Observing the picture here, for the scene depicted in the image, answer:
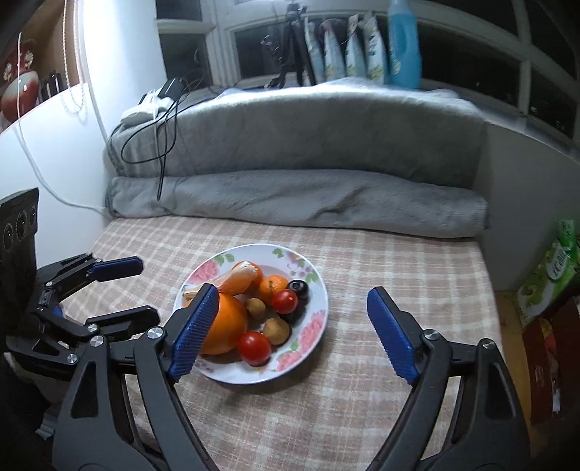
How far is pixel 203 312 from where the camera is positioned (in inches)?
3.68

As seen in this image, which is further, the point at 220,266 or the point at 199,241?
the point at 199,241

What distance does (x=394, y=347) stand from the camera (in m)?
0.08

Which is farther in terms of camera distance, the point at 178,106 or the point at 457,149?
the point at 178,106

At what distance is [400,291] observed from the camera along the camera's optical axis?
0.25m

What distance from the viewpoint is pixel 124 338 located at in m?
0.10

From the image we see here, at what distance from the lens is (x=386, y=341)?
86mm

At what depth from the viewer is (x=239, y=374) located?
172 millimetres

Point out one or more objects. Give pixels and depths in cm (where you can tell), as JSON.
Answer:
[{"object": "orange", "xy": [225, 326], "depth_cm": 18.1}, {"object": "green box", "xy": [547, 275]}, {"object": "white wall", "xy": [54, 152]}]

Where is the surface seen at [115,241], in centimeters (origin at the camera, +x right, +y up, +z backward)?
(-40.4, -2.9, -39.6)

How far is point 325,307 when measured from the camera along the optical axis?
0.21 m

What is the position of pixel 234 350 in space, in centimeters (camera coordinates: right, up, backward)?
(-6.0, -12.8, -20.4)

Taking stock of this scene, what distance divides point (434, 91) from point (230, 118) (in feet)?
1.19

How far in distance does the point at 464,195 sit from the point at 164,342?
1.279 ft

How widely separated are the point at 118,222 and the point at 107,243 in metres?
0.08

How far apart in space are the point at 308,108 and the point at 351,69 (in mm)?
406

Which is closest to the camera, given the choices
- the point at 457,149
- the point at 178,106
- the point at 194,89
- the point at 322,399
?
the point at 322,399

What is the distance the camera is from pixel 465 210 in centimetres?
26.0
